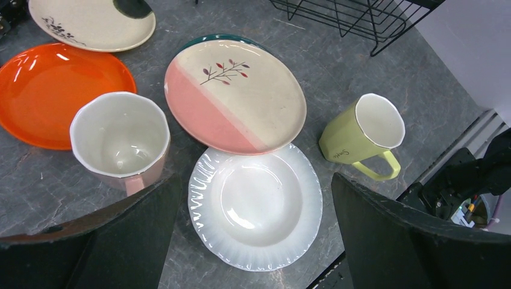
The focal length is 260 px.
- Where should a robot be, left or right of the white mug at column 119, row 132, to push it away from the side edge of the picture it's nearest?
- left
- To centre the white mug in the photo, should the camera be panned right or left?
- left
